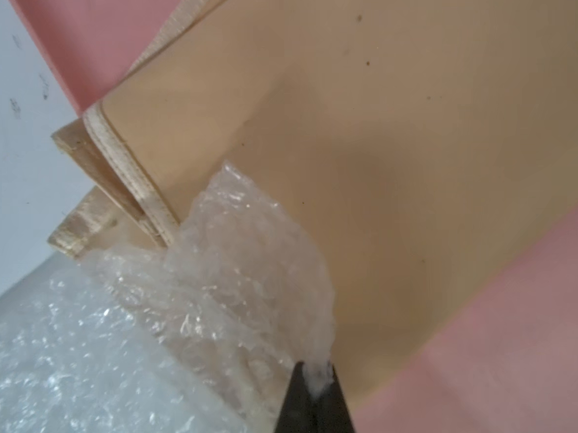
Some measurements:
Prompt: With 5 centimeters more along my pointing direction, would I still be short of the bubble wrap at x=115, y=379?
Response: No

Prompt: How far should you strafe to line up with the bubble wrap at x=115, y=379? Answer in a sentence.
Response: The side-to-side move that centers the gripper on the bubble wrap at x=115, y=379 is 9 centimeters to the left.

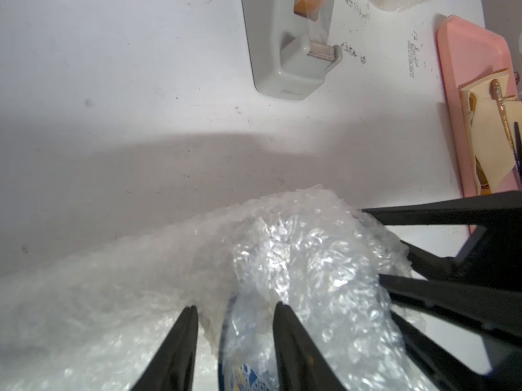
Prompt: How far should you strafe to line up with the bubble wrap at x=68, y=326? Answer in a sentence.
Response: The side-to-side move that centers the gripper on the bubble wrap at x=68, y=326 is 8 centimeters to the left.

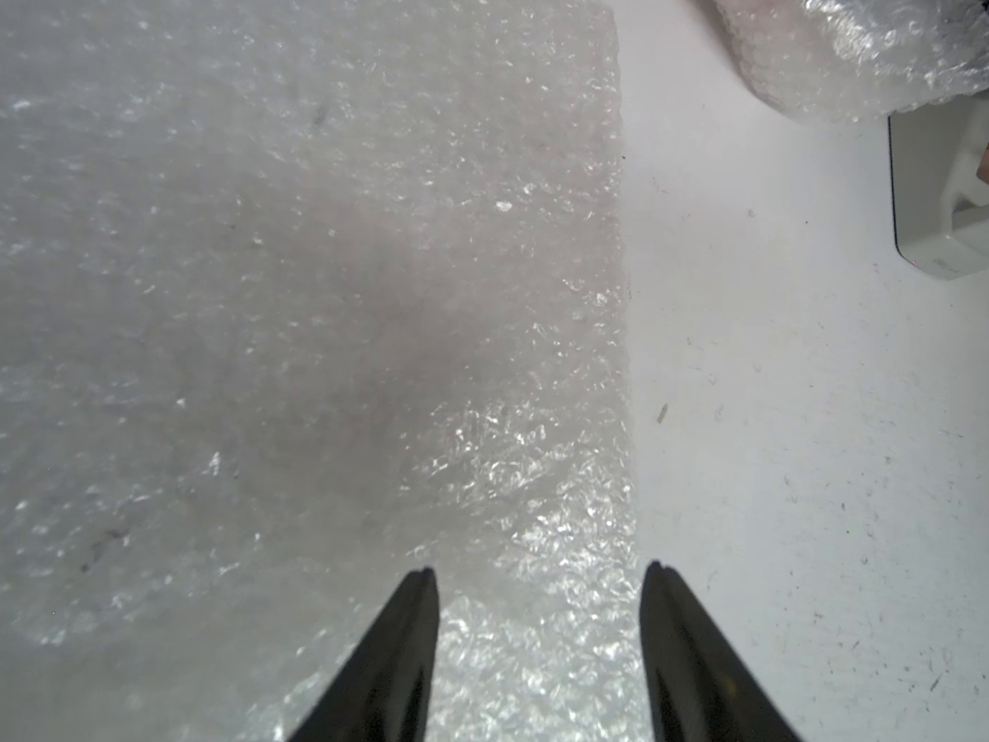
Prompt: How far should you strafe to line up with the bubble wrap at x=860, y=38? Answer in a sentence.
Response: The side-to-side move that centers the gripper on the bubble wrap at x=860, y=38 is 12 centimeters to the right.

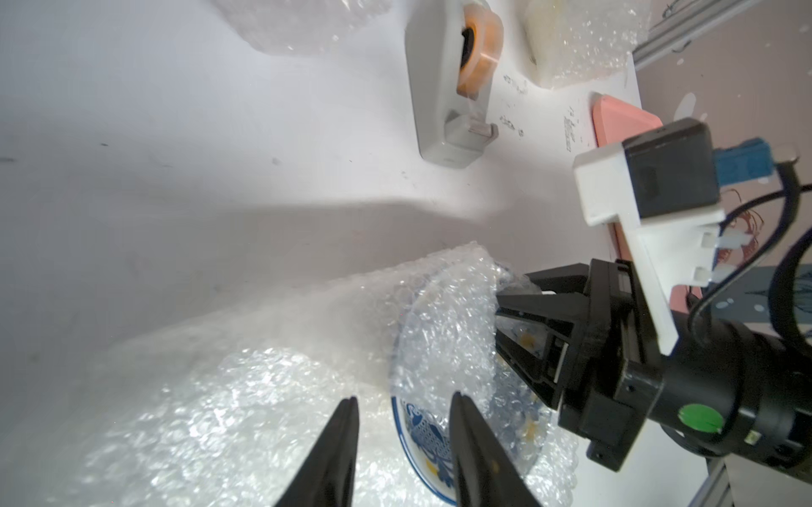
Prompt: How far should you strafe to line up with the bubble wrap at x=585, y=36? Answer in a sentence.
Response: The side-to-side move that centers the gripper on the bubble wrap at x=585, y=36 is 17 centimeters to the right.

